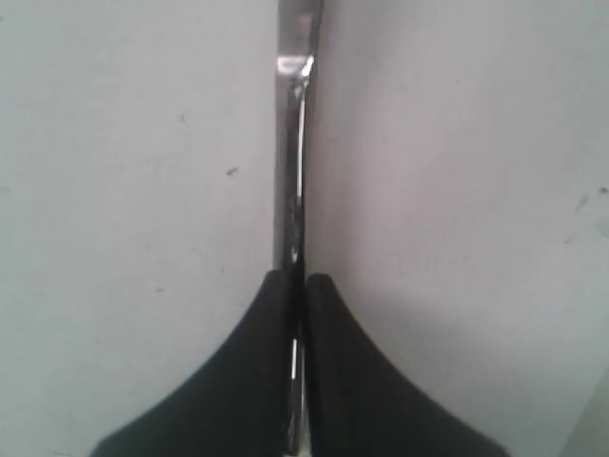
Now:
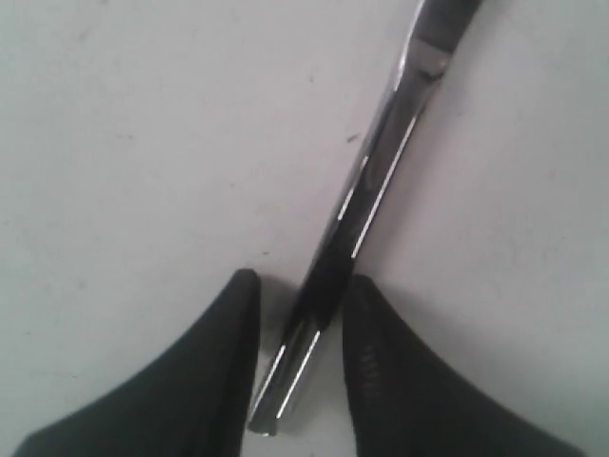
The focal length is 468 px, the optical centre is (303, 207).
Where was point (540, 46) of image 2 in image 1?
[410, 85]
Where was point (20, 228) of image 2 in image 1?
out of view
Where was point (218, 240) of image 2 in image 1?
[119, 286]
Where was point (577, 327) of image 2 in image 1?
[472, 337]
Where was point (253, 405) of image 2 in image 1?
on the gripper
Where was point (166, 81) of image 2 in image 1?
[52, 135]
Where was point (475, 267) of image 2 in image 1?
[373, 289]
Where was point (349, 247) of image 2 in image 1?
moved
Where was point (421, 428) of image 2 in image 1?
on the gripper
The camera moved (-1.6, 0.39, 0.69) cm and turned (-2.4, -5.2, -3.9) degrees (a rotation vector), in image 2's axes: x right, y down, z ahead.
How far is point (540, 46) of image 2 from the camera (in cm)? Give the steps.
Same point in image 1: (410, 85)
Lens distortion: small
Without the rotation = (410, 85) rotated by (2.4, 5.2, 3.9) degrees = (466, 70)
Disparity in x = 466 - 540 = -74 px
Pixels from centre = 466 - 303 = 163 px
Depth = (focal length · move right - pixels from centre · move ahead) / disparity = (468 · (-1.6) - 163 · 0.69) / (-74) = (-748.8 - 112.47) / (-74) = -861.27 / (-74) = 11.6 cm
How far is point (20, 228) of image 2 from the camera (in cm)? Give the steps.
Same point in image 1: out of view, so can't triangulate
Estimated depth ≈ 11.7 cm
